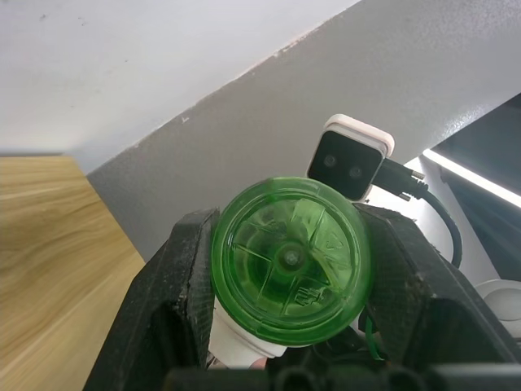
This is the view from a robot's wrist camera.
How wide should I open the fingers to get around the bottle at (291, 257)? Spell it out. forty millimetres
What is the depth value of the bottle at (291, 257)? Spell it out. eighty-two millimetres
